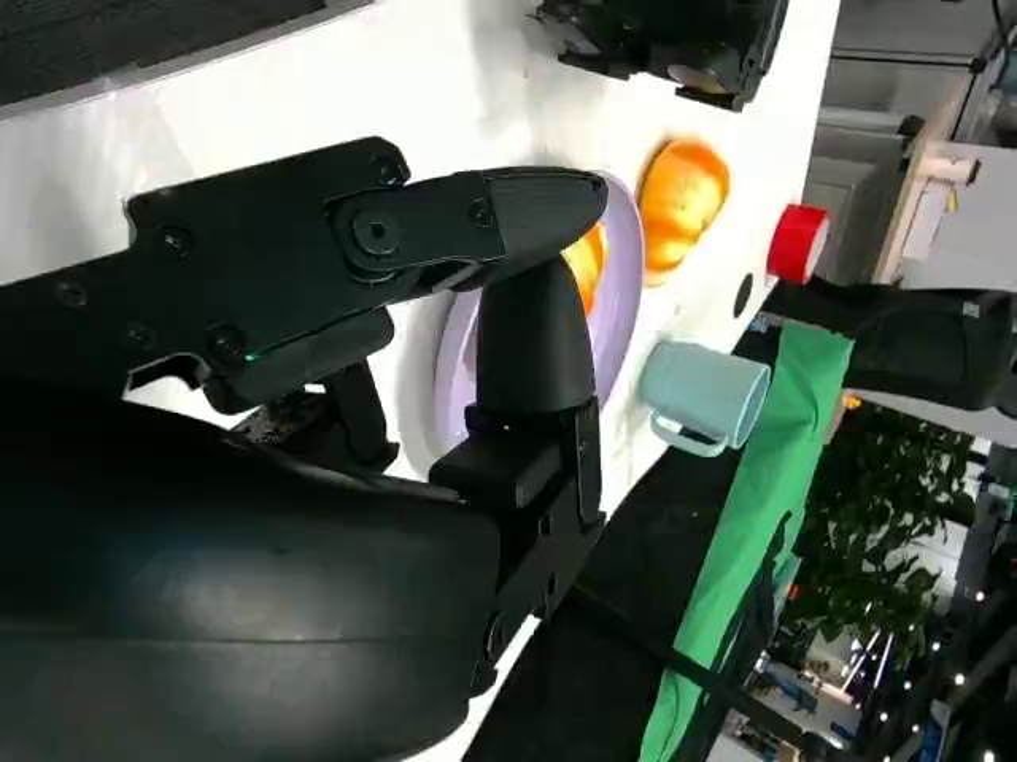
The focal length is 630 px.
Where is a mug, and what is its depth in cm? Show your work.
Position in the image: (707, 399)
Endpoints: (638, 378), (756, 418)
Size in pixels = √((756 - 638)² + (418 - 378)²) = 125 px
True size ≈ 11.3 cm
Distance from the camera = focal length · true size / size in pixels = 630 · 11.3 / 125 = 57.0 cm
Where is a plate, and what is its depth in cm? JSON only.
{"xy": [453, 348], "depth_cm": 28.5}
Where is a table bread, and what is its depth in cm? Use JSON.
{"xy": [684, 189], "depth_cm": 41.5}
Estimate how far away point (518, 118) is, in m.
0.300
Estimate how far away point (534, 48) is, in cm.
29.2
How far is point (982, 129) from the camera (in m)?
2.057
